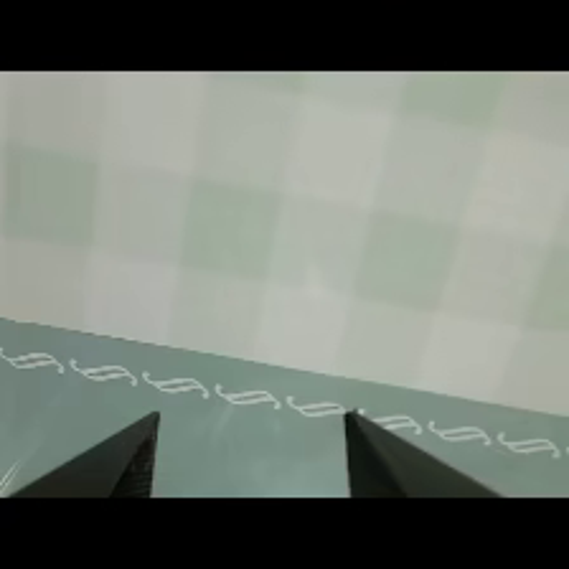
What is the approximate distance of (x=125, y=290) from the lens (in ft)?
0.902

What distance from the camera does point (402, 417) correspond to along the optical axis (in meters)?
0.290

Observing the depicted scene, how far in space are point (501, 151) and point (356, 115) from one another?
0.213ft

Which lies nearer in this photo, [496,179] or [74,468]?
[74,468]

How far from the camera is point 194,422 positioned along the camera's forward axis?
295mm

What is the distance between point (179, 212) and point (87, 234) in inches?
1.72

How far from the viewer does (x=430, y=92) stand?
0.245 meters

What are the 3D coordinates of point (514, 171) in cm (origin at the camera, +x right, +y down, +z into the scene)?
(11.7, -6.4, 25.5)

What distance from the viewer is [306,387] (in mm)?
287

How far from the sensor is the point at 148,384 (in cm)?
28.9

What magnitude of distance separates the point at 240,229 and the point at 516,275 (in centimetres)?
12.9

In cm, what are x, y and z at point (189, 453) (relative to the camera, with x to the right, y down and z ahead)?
(-3.0, 7.0, 30.0)

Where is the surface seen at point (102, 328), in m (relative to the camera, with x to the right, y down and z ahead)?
(-0.069, 0.006, 0.281)

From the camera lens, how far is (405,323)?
27.6 centimetres

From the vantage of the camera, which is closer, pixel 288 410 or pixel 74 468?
pixel 74 468

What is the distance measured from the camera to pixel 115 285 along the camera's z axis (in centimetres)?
27.4

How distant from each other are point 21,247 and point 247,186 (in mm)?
108

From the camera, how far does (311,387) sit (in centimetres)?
28.7

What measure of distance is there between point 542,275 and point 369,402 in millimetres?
99

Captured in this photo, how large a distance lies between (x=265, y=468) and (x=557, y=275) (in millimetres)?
168
